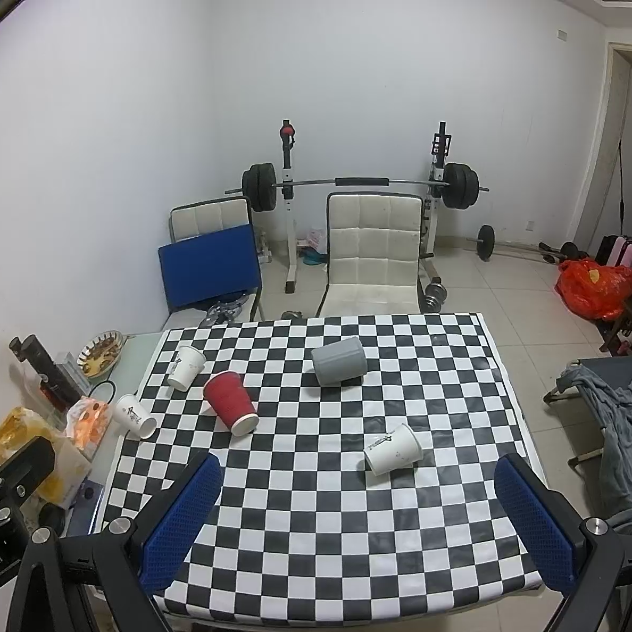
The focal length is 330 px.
[request] To put the black-and-white checkered cloth at [305, 539] where the small white cup at [127, 412] is, should it go right or left in the photo?
[reply] left
[request] In relation to the small white cup at [127, 412], is the white paper cup at [396, 450] right or left in the image?
[reply] right
[request] Does the white paper cup at [396, 450] come in wider than 20 centimetres? True or false?
[reply] false
[request] Which horizontal direction in the frame leads the small white cup at [127, 412] to the grey container at [340, 361]?
[reply] right
[request] Is the black-and-white checkered cloth at [305, 539] located up or down from the small white cup at [127, 412], as seen in the picture?
[reply] down
[request] Up or down in the image: which way must the grey container at [340, 361] move to reach the black-and-white checkered cloth at [305, 539]?
[reply] down
[request] Based on the photo, is the grey container at [340, 361] too wide to grip with fingers that open to 20 centimetres? True or false?
[reply] false
